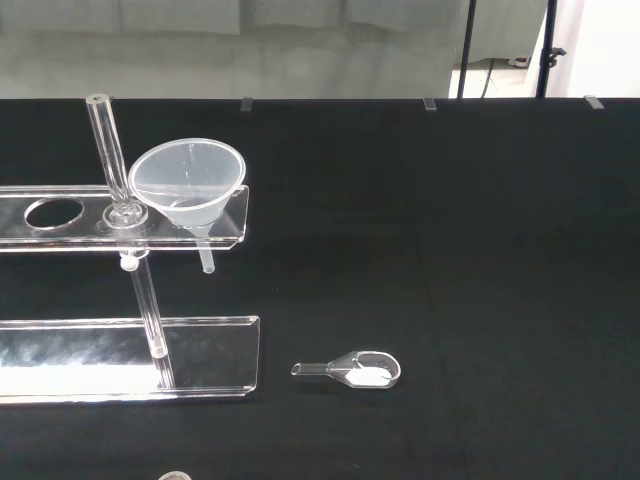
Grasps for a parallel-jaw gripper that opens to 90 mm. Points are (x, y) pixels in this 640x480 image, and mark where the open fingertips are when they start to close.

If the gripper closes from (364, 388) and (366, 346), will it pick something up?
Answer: Yes

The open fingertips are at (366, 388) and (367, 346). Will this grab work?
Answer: Yes

